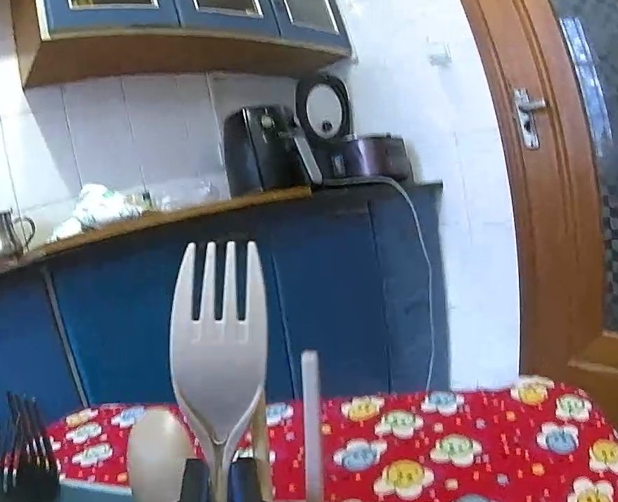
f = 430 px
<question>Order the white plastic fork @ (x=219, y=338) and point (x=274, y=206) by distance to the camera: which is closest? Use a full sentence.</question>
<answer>Out of the white plastic fork @ (x=219, y=338) and point (x=274, y=206), closest to the camera is the white plastic fork @ (x=219, y=338).</answer>
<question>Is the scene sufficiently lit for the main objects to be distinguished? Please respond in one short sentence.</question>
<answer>Yes, the scene is lit brightly enough for the main objects to be distinguished.</answer>
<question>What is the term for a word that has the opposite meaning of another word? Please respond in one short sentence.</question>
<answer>Such a word is called an antonym.</answer>
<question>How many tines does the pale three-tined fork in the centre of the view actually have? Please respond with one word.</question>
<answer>Four</answer>
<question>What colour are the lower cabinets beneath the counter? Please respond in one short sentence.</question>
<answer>The lower cabinets are blue.</answer>
